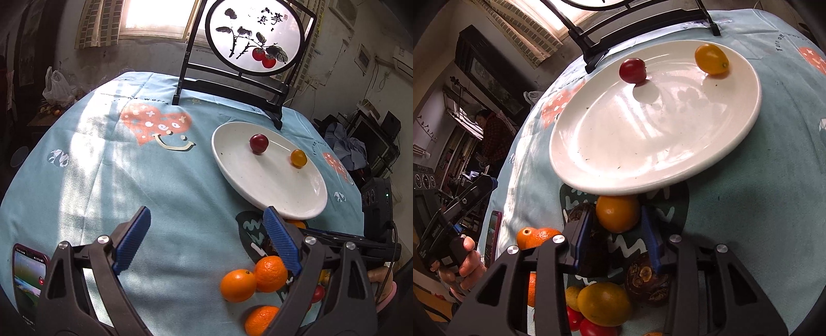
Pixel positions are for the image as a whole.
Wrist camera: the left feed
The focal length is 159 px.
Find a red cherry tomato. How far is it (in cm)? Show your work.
Location: (259, 143)
Endpoints: (254, 134), (263, 152)
Apparent span = sqrt((263 - 254)^2 + (152 - 134)^2) = 20 px
Physical span ≈ 3.9 cm
Depth = focal length * physical span / apparent span = 159 * 3.9 / 20 = 31.0 cm
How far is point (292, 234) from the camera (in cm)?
7.7
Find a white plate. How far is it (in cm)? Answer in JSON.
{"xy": [271, 186], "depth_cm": 26.7}
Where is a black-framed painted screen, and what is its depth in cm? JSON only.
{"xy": [255, 36], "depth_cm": 33.8}
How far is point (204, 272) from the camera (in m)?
0.147
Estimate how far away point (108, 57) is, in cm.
77.5
